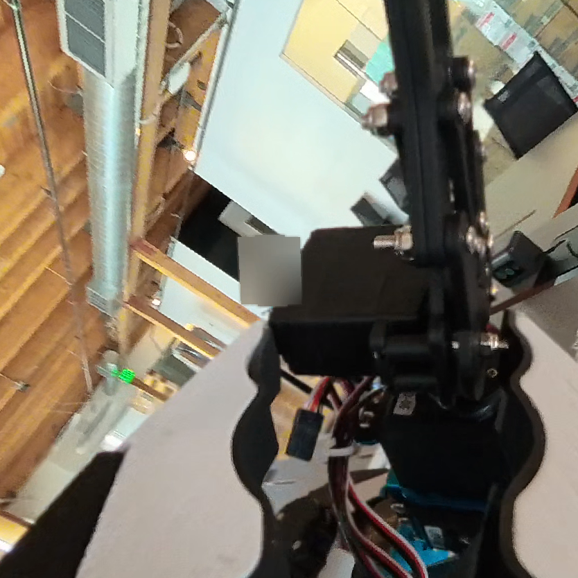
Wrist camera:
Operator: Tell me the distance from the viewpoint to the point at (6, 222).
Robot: about 4.899 metres
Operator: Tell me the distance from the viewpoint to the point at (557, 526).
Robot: about 0.067 metres
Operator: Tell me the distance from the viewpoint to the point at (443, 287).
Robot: about 0.112 metres
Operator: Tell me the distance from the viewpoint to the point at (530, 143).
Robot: about 2.685 metres
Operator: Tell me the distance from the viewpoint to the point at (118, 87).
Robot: about 3.952 metres
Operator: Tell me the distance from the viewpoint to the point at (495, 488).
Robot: about 0.156 metres
